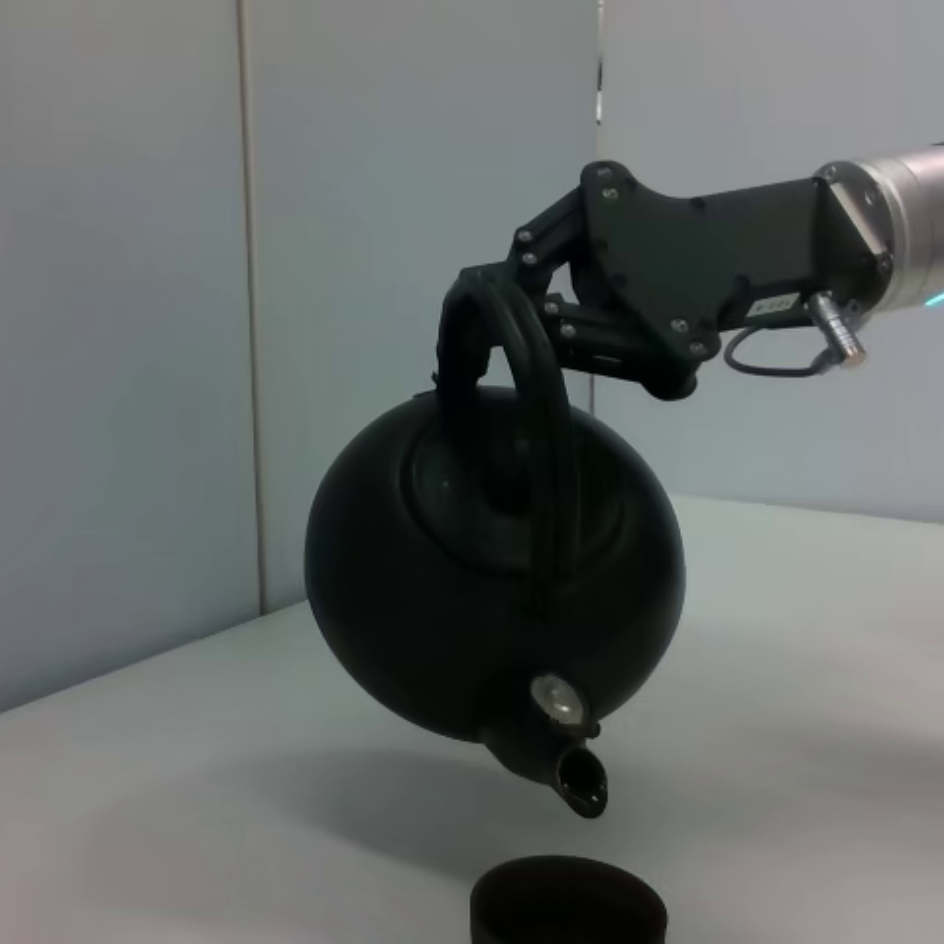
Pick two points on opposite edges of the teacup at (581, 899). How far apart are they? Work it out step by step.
True size ≈ 5.0 cm
Edges: (471, 899), (661, 899)
Size in the image = 661 − 471 = 190 px
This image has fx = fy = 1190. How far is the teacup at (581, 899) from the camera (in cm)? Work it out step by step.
Depth = focal length × true size / size in the image = 1190 × 5.0 / 190 = 31.3 cm
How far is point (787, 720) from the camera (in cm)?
49.9
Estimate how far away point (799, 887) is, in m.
0.374
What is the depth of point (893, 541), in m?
0.764
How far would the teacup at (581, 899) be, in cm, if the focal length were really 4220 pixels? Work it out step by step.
Depth = focal length × true size / size in the image = 4220 × 5.0 / 190 = 111.1 cm
